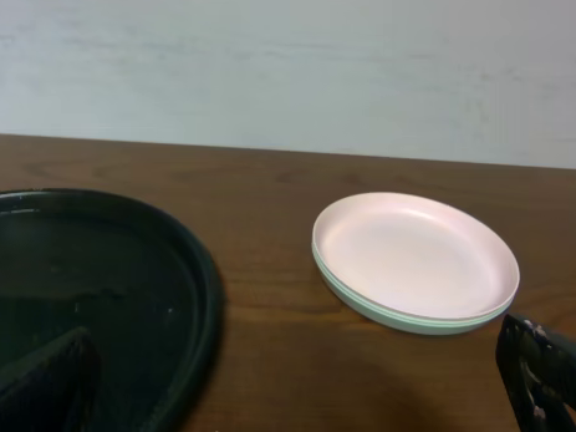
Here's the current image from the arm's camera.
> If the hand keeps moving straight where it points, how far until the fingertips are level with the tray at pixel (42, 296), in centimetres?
18.9
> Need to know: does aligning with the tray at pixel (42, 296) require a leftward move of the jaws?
yep
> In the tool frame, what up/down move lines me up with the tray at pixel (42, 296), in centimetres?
12.8 down
